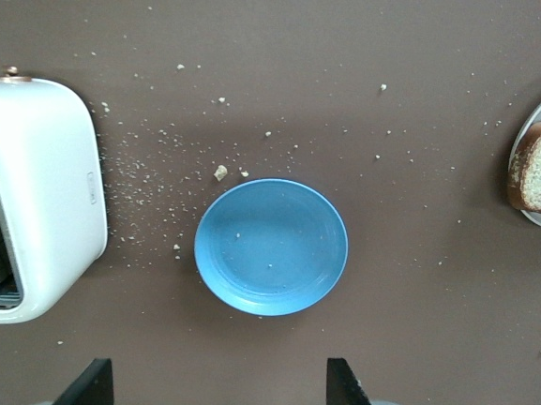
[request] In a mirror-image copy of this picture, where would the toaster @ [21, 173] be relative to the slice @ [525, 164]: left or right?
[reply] Right.
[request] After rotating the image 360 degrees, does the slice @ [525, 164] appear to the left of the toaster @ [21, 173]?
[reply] No.
